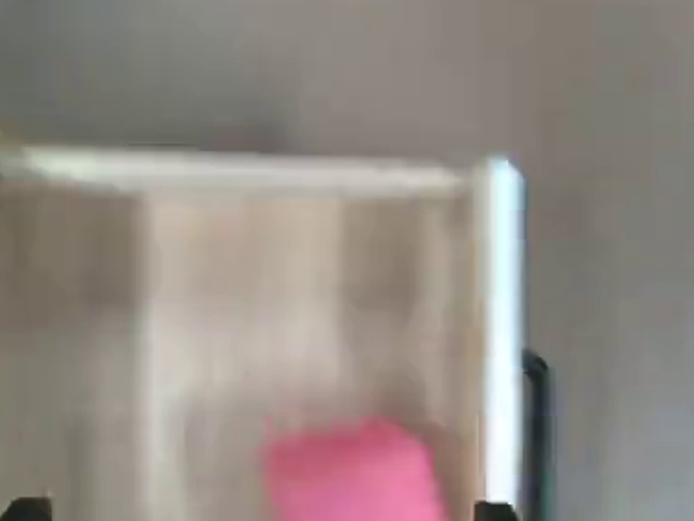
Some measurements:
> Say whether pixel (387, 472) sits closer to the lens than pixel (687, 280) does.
yes
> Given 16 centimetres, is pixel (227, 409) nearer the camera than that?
no
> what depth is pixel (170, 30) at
43 centimetres
